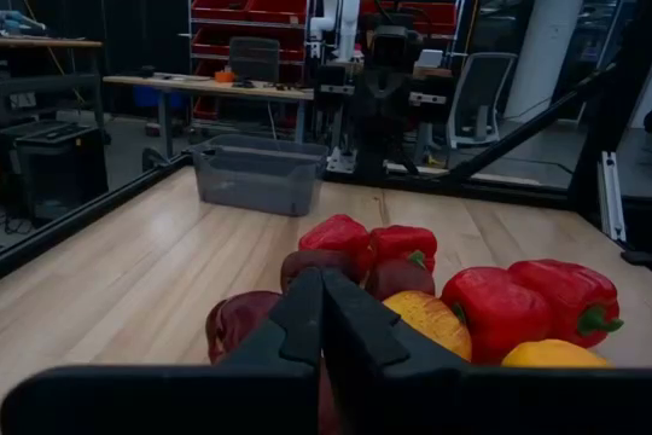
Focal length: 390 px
**On screen, must the bright red pepper located at (399, 241) move down or up to reach the yellow pepper located at (543, 354)?
A) up B) down**
B

**For the yellow pepper located at (543, 354) to end up horizontally centred in the image, which way sideways does it need to move?
A) left B) right**
A

**Toward the yellow pepper located at (543, 354): must the bright red pepper located at (399, 241) shift left or right in the frame?
A) left B) right**
B

**Does a 100 mm forward stroke of the gripper leave the fingertips short of the bright red pepper located at (399, 241)?
A) Yes B) No**
A

**Depth check: is the bright red pepper located at (399, 241) closer to or farther from the camera than the yellow pepper located at (543, 354) is? Pick closer or farther.
A) farther B) closer**
A

